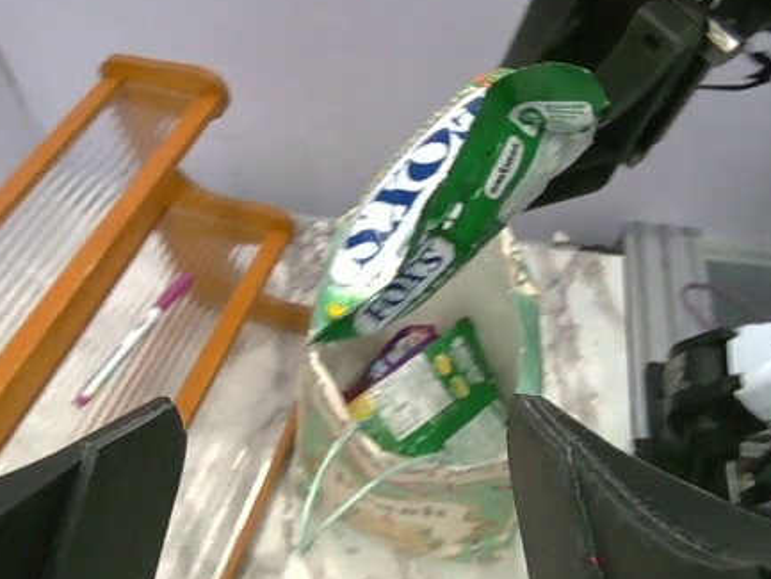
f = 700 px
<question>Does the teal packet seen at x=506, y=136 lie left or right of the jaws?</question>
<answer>right</answer>
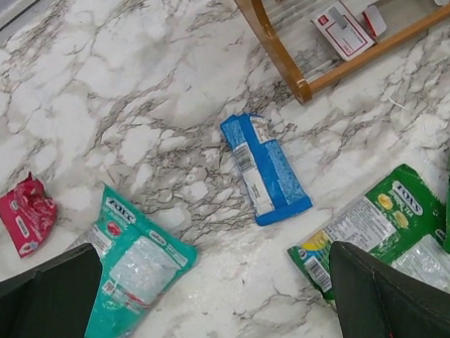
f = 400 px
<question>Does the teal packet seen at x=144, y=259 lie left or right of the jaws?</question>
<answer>left</answer>
